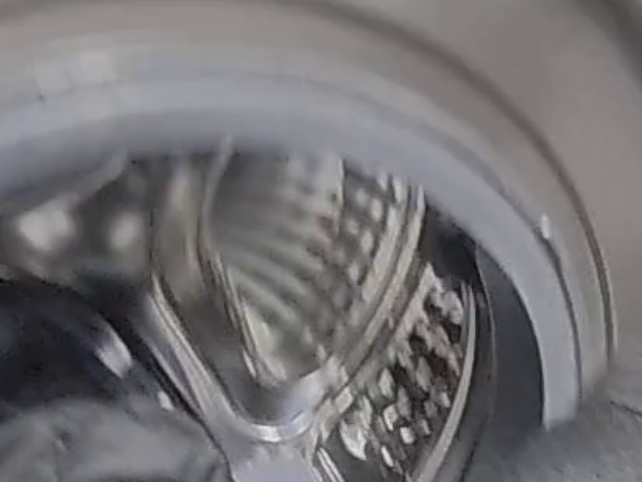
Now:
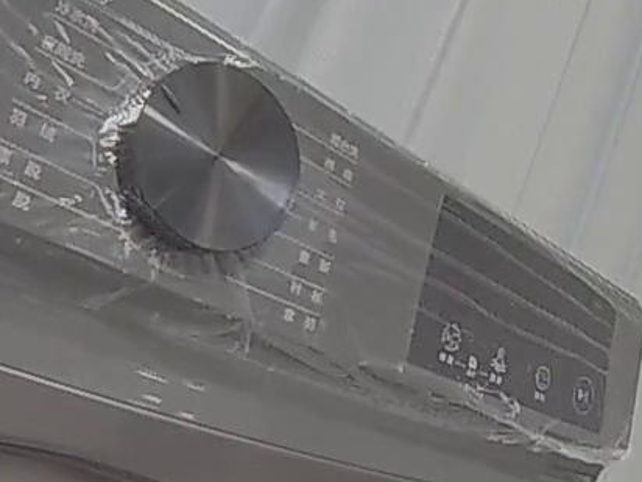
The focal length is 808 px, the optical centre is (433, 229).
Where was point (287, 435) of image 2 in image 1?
out of view
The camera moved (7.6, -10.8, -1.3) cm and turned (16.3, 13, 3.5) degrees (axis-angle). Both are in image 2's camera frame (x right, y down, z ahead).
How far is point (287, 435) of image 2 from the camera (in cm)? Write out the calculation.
Match in image 1: out of view, so can't triangulate
Depth by eye: about 29.5 cm
